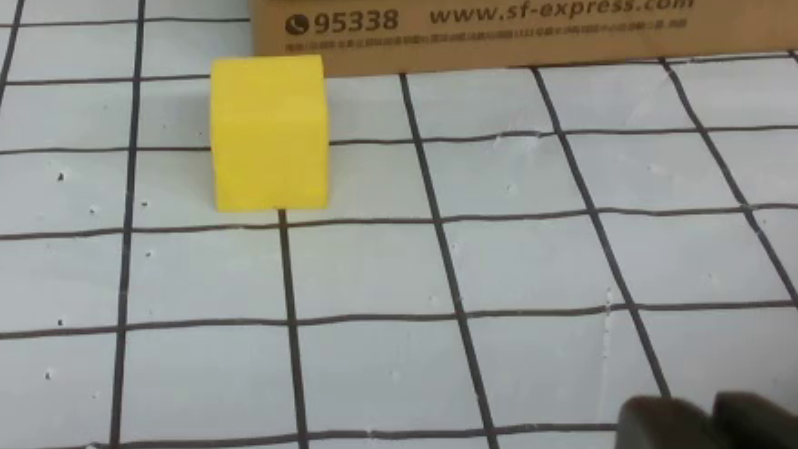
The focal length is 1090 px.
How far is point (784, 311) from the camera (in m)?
0.333
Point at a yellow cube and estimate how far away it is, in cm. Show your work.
Position in the image: (271, 129)
Edges: (269, 57), (269, 209)
Size in pixels = 209 − 57 = 152 px
True size ≈ 5.2 cm
Distance = focal length × true size / size in pixels = 1090 × 5.2 / 152 = 37.3 cm
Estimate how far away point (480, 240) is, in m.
0.359
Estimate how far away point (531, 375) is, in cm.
31.7
